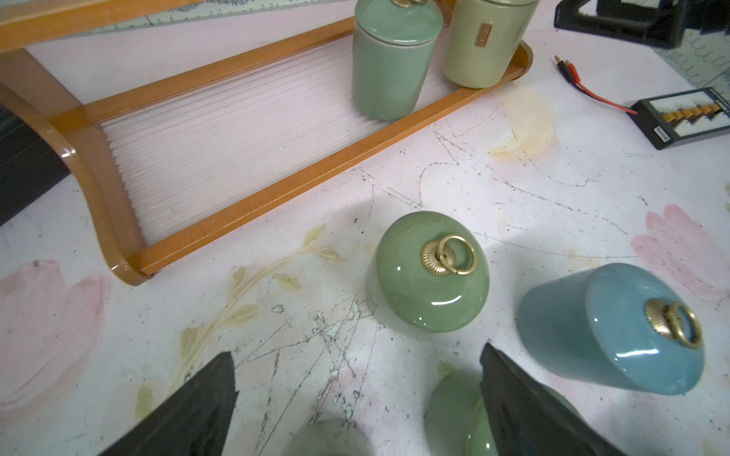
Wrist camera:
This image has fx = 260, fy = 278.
Question: lateral offset of the green jar seen at x=432, y=271 from the gripper fingers?
Answer: Right: 4.3cm.

Question: lateral offset of the green canister seen at x=396, y=26 from the gripper fingers?
Answer: Right: 3.1cm.

Question: lateral offset of the small brown tag from the gripper fingers?
Answer: Right: 12.6cm.

